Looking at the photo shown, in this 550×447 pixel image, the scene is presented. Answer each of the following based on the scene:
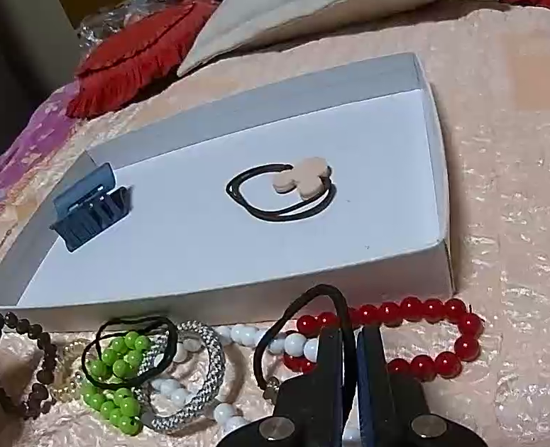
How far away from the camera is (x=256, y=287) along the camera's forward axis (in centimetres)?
18.1

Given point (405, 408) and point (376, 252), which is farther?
point (376, 252)

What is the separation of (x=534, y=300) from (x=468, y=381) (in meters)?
0.04

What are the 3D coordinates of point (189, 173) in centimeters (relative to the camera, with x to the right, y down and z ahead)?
(-6.9, -4.0, 34.9)

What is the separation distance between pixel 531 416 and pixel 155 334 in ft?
0.60

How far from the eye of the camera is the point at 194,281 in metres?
0.24

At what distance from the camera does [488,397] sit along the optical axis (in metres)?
0.13

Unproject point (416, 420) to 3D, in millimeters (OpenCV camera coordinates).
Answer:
(26, 38, 75)

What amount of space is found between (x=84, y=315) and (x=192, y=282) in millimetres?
68

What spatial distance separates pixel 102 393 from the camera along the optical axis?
0.20m

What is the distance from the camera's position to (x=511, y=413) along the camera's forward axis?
0.399 ft

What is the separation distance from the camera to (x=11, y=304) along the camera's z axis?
1.030ft

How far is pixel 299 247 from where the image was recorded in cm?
23.0

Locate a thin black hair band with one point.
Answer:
[296,329]

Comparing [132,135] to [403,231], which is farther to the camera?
[132,135]

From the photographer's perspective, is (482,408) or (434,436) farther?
(482,408)

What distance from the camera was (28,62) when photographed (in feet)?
5.45

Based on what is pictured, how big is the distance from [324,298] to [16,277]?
0.928ft
